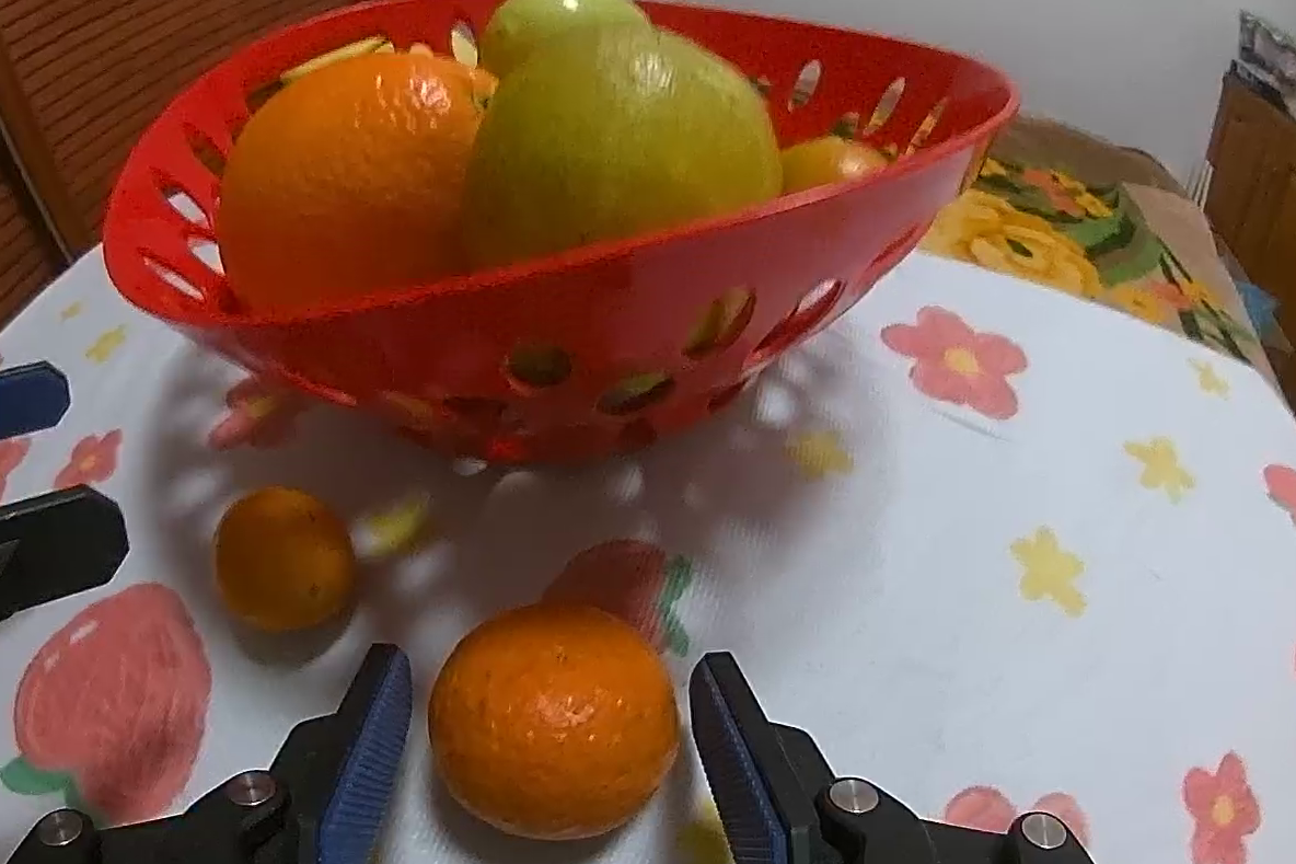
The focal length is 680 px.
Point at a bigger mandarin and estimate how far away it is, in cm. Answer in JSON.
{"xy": [555, 721], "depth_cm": 10.4}
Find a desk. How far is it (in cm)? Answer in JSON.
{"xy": [949, 595], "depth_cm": 14.5}
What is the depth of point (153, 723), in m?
0.148
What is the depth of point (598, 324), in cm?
8.9
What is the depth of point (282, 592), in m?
0.142
